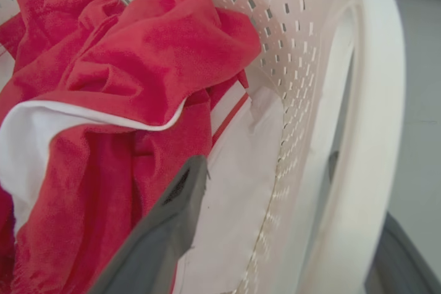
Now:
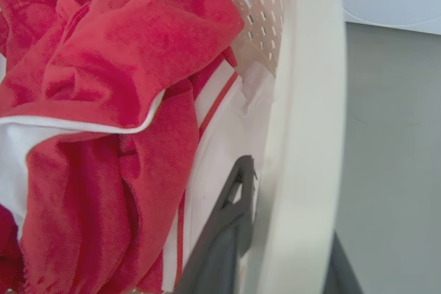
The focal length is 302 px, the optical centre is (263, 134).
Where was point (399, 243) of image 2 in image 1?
hidden
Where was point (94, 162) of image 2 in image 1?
moved
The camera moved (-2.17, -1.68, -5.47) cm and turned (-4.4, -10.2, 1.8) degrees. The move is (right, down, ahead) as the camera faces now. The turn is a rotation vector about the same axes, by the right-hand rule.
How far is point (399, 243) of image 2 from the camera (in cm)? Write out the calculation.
Same point in image 1: hidden, so can't triangulate
Depth: about 26.1 cm
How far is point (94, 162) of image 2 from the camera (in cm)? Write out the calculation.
Same point in image 1: it moved, so can't triangulate
Depth: about 13.4 cm
